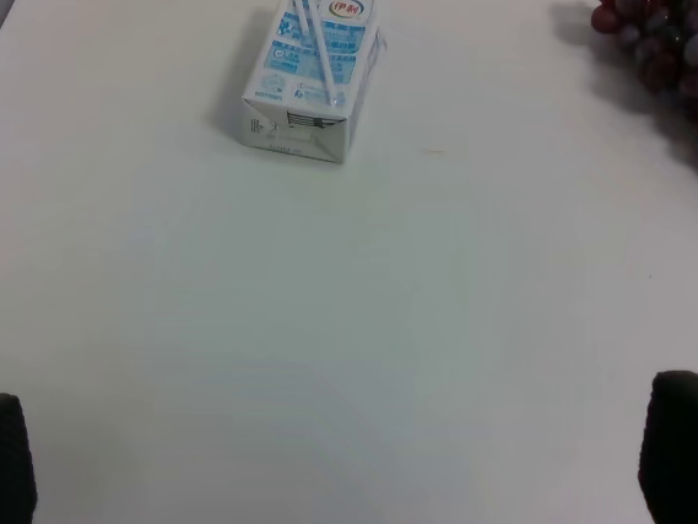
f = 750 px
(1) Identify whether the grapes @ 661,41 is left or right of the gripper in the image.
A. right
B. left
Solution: A. right
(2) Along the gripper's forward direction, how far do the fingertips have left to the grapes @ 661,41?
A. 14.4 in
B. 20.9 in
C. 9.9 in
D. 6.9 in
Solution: A. 14.4 in
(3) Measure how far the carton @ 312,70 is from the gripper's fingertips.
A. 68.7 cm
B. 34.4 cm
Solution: B. 34.4 cm
